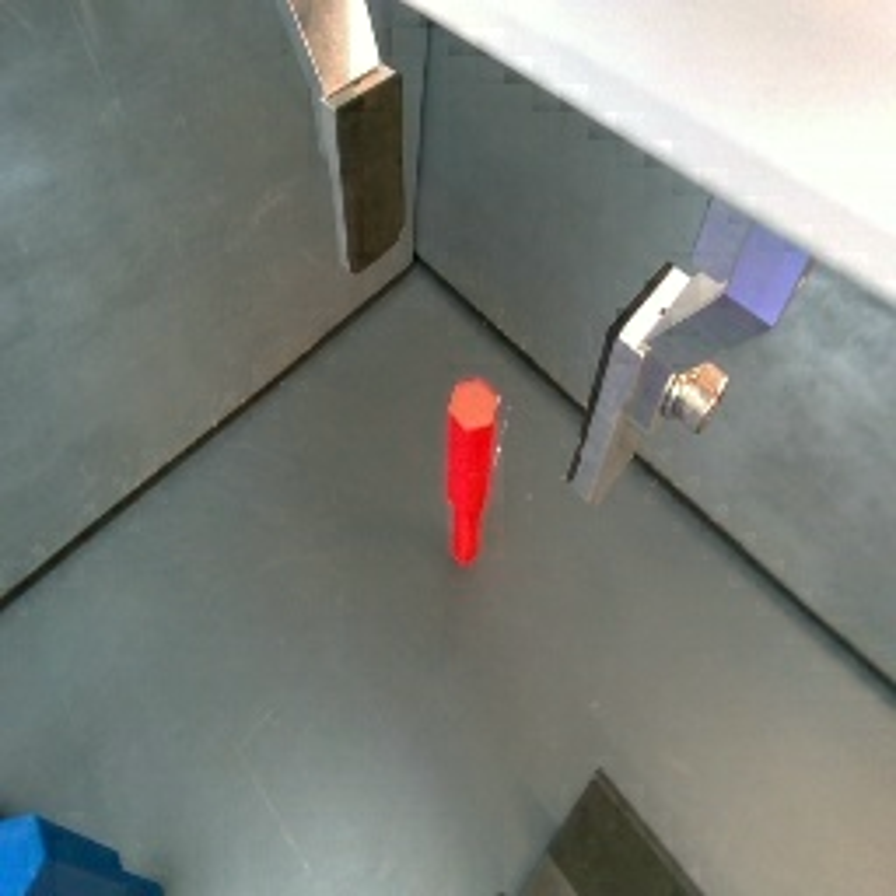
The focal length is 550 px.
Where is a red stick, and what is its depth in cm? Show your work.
Position in the image: (467, 467)
Edge pixels: (446, 472), (491, 472)
Span in the image = 491 - 446 = 45 px
True span: about 2.2 cm
Distance from the camera = focal length * true span / span in the image = 550 * 2.2 / 45 = 26.9 cm
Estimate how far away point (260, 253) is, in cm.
36.9
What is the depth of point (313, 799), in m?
0.264
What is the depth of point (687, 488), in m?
0.336
